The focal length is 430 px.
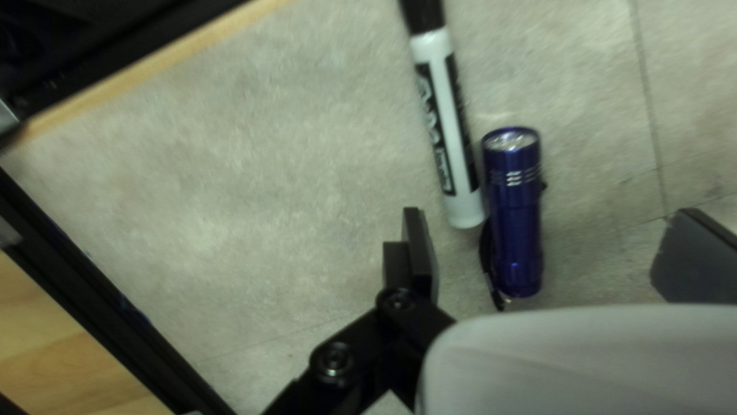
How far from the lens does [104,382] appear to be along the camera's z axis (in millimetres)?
308

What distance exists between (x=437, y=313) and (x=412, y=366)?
16 millimetres

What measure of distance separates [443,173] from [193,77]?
12.3 centimetres

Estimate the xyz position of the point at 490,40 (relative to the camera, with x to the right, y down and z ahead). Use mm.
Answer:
(52, -72, 183)

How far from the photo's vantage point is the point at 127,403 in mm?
317

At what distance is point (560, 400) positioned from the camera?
65 mm

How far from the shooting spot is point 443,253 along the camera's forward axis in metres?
0.24

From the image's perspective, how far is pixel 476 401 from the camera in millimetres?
67

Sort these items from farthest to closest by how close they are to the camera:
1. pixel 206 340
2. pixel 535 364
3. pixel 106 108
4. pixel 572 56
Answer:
1. pixel 206 340
2. pixel 106 108
3. pixel 572 56
4. pixel 535 364

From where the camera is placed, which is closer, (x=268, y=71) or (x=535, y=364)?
(x=535, y=364)

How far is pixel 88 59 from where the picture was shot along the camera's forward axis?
0.652 feet

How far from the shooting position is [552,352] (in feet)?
0.24

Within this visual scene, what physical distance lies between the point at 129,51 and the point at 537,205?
0.20 meters

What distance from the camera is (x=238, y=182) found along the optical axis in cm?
22.1

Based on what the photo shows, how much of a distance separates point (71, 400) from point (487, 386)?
36.9 centimetres

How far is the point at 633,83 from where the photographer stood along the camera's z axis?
189 mm

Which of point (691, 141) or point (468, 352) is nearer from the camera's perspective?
point (468, 352)

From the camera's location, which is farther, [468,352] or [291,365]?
[291,365]

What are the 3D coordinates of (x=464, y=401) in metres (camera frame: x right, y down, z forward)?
(0.015, 0.031, 0.067)

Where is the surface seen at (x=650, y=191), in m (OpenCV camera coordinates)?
(0.142, -0.008, 0.214)

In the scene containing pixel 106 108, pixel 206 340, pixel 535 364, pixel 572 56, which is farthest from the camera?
pixel 206 340

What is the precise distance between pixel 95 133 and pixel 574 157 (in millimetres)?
236

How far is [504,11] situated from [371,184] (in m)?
0.10
